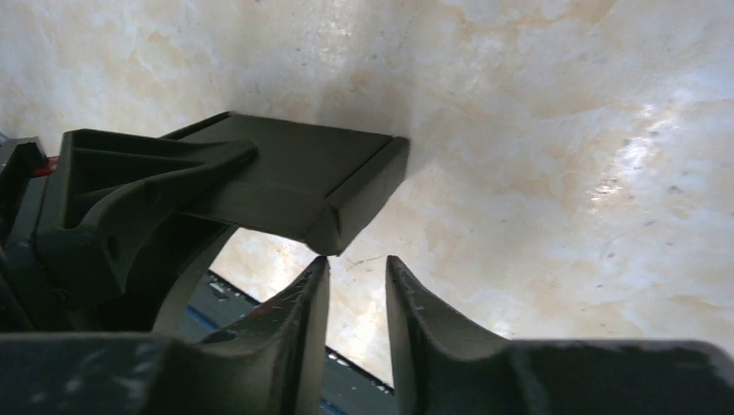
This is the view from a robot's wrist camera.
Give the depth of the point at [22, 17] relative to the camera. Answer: 309 mm
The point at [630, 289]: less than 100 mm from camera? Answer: No
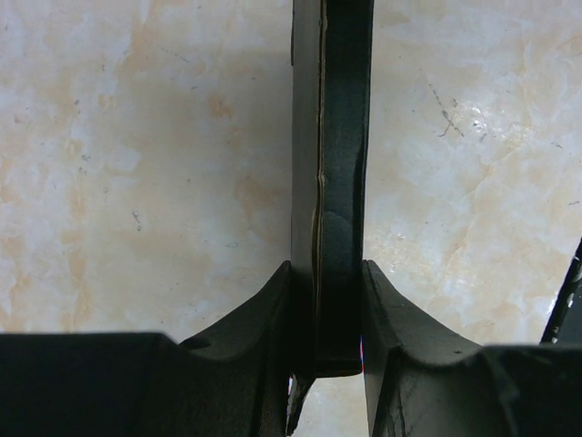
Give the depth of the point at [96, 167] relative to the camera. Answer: 214 mm
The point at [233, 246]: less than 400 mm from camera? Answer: Yes
